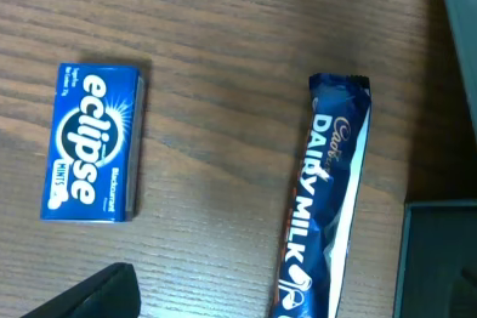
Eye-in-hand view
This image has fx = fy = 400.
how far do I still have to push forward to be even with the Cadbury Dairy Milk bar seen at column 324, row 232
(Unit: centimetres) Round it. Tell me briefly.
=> Approximately 8 cm.
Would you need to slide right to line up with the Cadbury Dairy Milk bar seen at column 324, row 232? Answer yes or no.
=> yes
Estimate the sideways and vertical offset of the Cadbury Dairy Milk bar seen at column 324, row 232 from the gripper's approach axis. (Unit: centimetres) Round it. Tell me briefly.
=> Move 2 cm right and 5 cm down.
